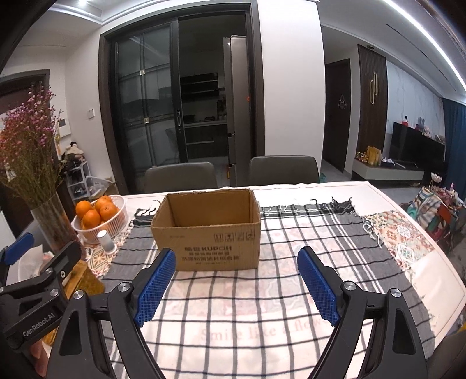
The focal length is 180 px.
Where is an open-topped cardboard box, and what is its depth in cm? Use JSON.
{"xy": [208, 233], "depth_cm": 35.1}
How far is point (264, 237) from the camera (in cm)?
52.3
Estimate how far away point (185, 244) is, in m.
0.366
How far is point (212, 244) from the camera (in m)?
0.368
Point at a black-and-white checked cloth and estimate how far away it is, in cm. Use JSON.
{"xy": [233, 306], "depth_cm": 33.6}
